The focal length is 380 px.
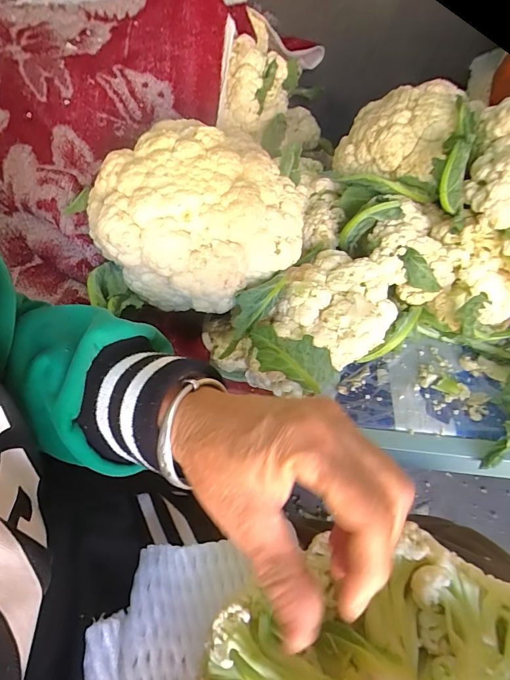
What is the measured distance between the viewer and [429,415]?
15.54 inches

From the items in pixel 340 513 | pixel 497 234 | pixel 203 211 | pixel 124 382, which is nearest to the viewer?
pixel 340 513

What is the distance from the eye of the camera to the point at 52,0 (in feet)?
1.465

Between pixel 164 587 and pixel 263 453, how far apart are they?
0.133 m

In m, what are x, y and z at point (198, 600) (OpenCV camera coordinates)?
(-0.033, 0.153, 0.225)

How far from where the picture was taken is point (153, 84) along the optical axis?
408 millimetres

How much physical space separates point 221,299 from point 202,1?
13.08 inches

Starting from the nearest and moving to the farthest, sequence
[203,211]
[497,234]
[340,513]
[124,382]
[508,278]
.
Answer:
1. [340,513]
2. [124,382]
3. [203,211]
4. [497,234]
5. [508,278]

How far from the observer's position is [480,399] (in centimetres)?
40.2

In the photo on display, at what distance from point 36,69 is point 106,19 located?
4.02 inches

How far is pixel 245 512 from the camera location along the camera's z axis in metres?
0.164

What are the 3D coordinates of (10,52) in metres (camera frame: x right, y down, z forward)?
(-0.253, -0.298, 0.397)

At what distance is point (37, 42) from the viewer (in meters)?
0.402

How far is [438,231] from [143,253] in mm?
290

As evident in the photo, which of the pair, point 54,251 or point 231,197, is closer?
point 231,197

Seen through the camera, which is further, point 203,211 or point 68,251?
point 68,251

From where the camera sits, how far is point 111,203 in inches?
12.29

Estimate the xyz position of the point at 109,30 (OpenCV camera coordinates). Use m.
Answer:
(-0.162, -0.345, 0.428)

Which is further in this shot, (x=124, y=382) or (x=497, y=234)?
(x=497, y=234)

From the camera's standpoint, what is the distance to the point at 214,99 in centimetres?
43.5

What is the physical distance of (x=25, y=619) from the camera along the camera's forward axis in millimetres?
147

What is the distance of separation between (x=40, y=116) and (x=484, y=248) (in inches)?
18.01
